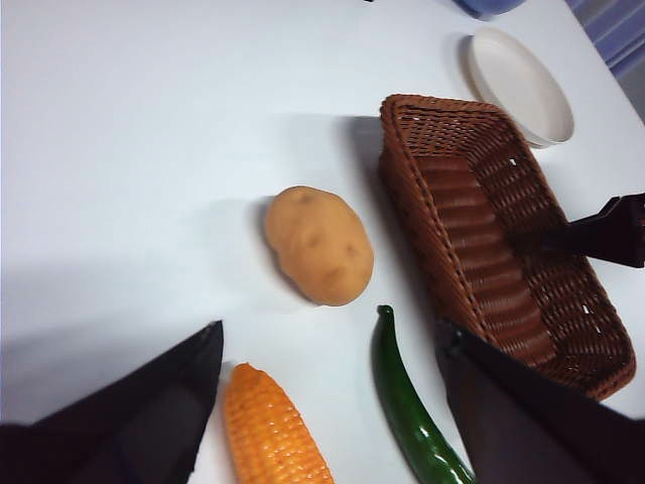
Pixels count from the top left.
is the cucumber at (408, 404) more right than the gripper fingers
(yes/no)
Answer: yes
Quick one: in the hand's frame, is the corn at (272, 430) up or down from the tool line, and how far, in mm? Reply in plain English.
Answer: The up/down offset of the corn at (272, 430) from the tool axis, in the end effector's frame, is 110 mm down.
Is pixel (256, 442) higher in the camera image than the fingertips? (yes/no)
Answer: No.
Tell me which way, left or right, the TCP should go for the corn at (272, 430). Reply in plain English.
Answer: The corn at (272, 430) lies to the gripper's left.
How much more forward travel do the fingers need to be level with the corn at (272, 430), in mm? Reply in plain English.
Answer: The corn at (272, 430) lies ahead of the gripper tips, along the gripper axis, by 82 mm.
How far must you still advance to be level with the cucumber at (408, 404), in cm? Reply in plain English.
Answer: Counting only the direction the gripper points, the cucumber at (408, 404) is ahead of the jaw tips by 14.4 cm.
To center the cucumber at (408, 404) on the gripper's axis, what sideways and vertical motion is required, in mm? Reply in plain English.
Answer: Aligning the claw with the cucumber at (408, 404) in the tool frame takes 54 mm right and 145 mm down.
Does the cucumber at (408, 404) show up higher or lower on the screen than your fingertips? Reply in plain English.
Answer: The cucumber at (408, 404) is lower in the shot.
